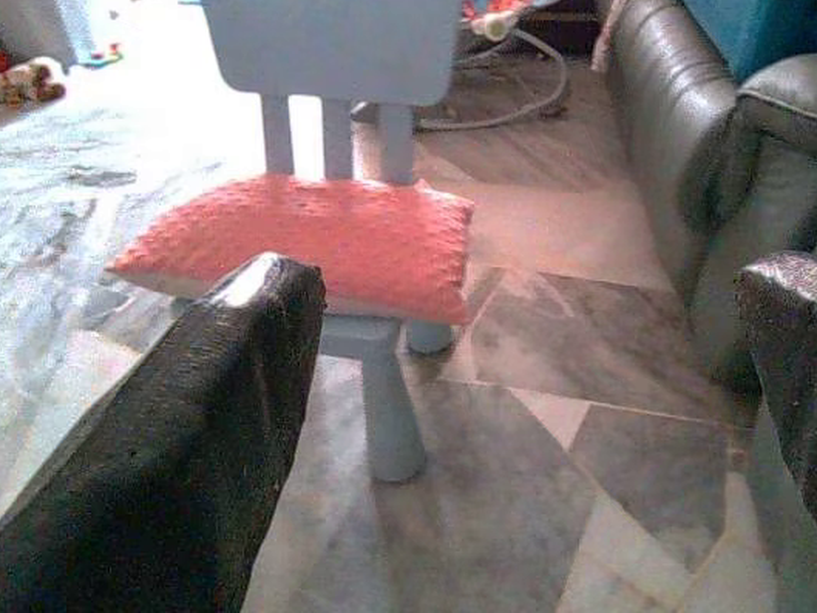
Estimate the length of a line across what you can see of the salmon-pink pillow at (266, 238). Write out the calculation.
Actual size ≈ 39.6 cm
Edges: (151, 228), (464, 256)
Apparent size = √((464 - 151)² + (256 - 228)²) = 314 px
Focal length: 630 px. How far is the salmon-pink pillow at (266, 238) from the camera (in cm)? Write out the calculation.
Depth = focal length · actual size / apparent size = 630 · 39.6 / 314 = 79.5 cm
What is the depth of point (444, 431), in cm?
98.1
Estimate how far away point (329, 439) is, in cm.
96.2
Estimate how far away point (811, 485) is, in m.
0.083
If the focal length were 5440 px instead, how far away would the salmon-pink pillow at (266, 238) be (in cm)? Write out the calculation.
Depth = focal length · actual size / apparent size = 5440 · 39.6 / 314 = 686.1 cm
